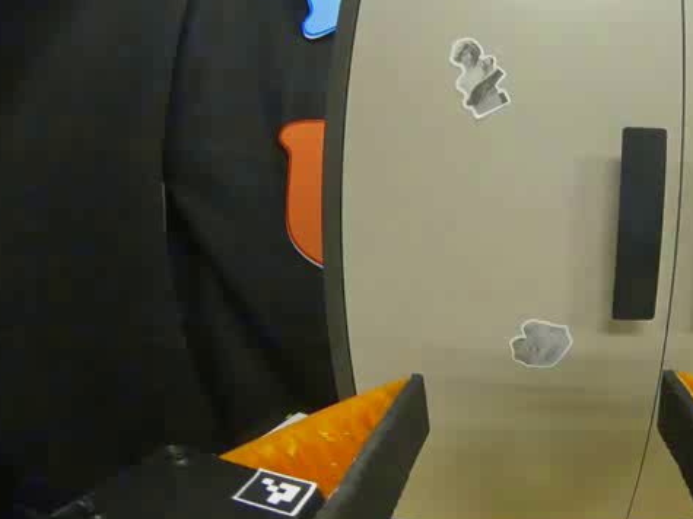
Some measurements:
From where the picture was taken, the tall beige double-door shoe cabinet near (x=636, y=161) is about 23.3 centimeters away.
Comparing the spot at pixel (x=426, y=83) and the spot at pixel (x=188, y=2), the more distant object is the spot at pixel (x=188, y=2).
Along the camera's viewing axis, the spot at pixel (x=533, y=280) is 30.5 centimeters out.
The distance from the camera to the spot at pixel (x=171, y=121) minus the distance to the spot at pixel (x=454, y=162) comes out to 51.5 centimeters.
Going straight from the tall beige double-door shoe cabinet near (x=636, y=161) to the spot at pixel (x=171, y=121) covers 81.4 centimeters.
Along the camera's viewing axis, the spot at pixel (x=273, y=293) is 83.3 centimeters out.
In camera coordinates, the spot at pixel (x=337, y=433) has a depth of 12.5 centimeters.
